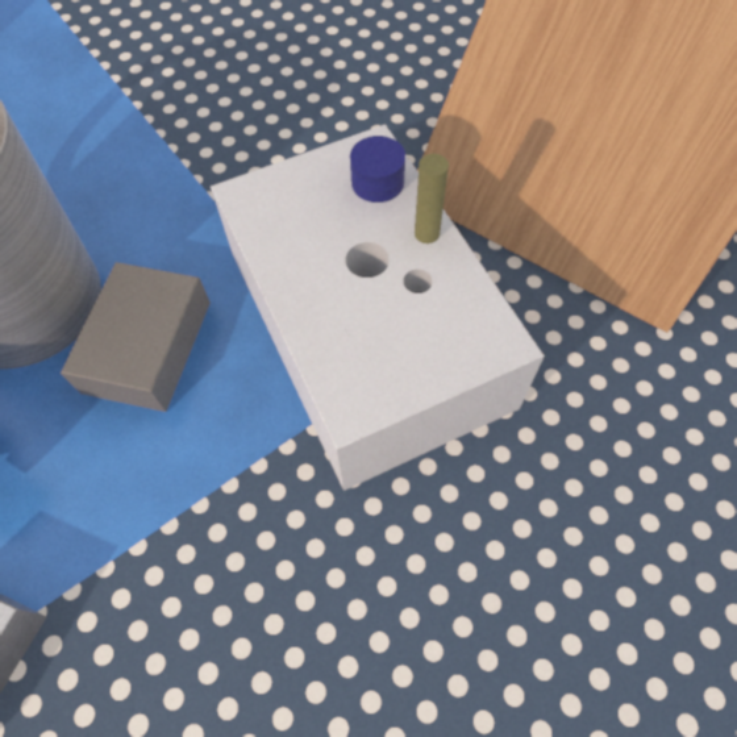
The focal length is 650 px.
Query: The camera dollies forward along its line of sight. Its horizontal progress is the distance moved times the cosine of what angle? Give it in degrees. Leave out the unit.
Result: 63
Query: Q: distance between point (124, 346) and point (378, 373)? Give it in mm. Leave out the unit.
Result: 130
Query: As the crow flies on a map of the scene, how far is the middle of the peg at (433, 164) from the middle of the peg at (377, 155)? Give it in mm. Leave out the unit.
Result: 39
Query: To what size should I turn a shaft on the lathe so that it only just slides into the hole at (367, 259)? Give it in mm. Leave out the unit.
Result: 20
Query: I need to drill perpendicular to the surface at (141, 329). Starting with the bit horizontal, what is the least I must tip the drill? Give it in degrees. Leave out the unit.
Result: 90
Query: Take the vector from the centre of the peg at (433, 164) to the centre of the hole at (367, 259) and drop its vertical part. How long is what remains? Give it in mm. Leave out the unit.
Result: 32
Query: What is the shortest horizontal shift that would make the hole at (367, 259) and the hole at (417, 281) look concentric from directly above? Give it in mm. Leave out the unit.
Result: 26
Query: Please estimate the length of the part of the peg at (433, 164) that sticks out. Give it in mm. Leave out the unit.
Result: 44
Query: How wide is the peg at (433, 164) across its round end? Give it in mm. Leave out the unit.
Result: 12
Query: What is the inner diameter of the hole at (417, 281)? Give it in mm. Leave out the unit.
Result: 13
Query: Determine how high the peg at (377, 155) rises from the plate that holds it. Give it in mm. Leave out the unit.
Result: 17
